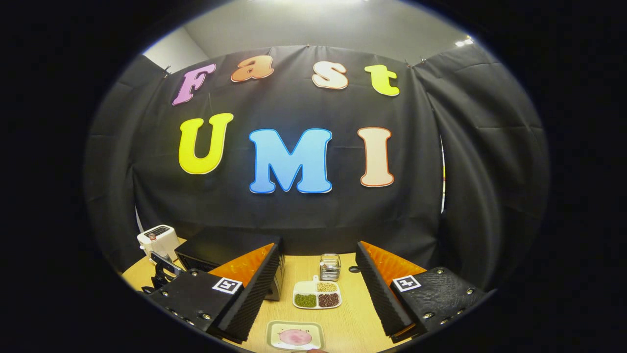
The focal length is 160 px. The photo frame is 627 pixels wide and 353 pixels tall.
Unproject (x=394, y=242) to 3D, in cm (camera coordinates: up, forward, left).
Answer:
(-37.6, 69.6, -42.3)

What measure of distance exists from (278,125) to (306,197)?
1.176 ft

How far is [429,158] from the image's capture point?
2.086 ft

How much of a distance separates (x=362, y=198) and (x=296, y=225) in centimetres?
32.0

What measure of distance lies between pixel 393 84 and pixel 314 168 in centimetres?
70.1

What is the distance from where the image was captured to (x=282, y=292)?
1.310ft

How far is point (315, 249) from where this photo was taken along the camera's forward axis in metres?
0.67

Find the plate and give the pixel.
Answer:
(295, 337)

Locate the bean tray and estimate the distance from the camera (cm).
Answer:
(317, 297), 37.3 cm

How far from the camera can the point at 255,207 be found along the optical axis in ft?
2.05

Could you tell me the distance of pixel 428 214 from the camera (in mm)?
653

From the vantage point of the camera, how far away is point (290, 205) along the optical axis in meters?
0.64

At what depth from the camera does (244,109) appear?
57.8cm

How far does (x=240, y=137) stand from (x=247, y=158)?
0.11m

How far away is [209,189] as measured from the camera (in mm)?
592

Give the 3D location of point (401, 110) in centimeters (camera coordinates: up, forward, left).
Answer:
(40.4, 64.2, -44.7)
